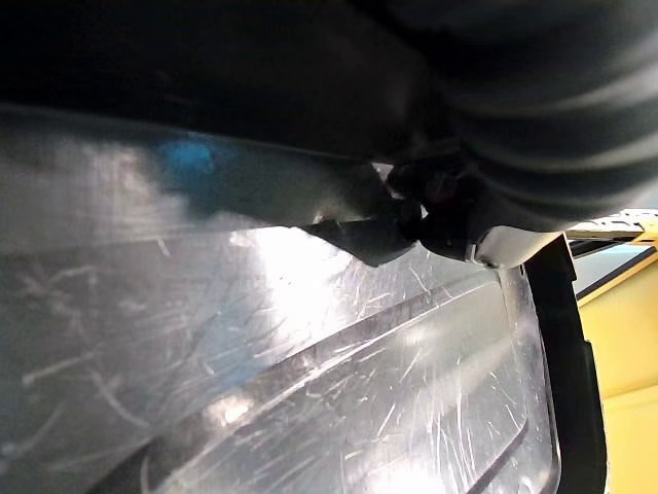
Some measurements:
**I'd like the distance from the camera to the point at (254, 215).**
0.071 m.

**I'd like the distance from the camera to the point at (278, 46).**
0.046 m.

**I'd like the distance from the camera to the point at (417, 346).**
0.106 m.

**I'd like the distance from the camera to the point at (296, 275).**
0.076 m.

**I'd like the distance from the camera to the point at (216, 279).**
0.065 m.

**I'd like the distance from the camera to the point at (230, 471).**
0.060 m.

